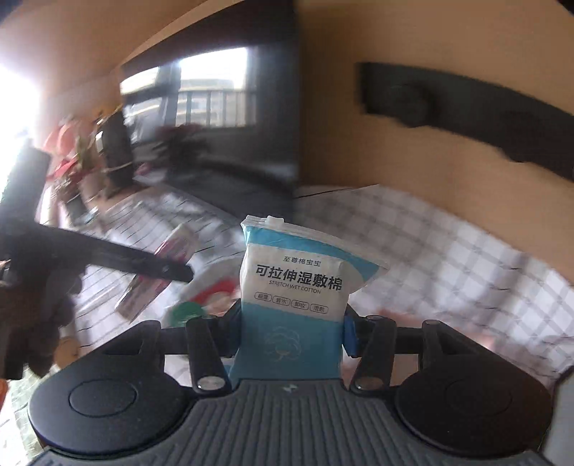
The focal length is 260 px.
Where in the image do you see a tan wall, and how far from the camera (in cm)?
(359,144), 41.3 cm

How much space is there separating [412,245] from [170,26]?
2.885ft

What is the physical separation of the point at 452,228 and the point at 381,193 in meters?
0.13

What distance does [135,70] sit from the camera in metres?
0.56

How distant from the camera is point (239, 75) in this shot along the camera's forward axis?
1.157ft

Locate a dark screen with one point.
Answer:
(214, 124)

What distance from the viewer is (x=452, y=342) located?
0.07 metres

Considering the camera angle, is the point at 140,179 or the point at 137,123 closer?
the point at 137,123

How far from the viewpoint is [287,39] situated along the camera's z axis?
0.898 ft

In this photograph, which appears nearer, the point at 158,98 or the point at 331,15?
the point at 331,15

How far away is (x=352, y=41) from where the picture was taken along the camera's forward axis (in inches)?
12.36

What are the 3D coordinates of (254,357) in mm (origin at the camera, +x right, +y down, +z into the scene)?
(-15, 50, 108)

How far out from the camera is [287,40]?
273 mm

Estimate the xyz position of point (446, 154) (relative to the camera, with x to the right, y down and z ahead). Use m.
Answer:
(0.220, -0.123, 0.317)

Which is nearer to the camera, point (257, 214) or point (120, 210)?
point (257, 214)

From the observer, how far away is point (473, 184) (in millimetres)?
307

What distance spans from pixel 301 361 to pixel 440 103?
34.1 centimetres

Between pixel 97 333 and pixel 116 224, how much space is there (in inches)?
14.82

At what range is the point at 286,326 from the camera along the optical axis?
110 mm
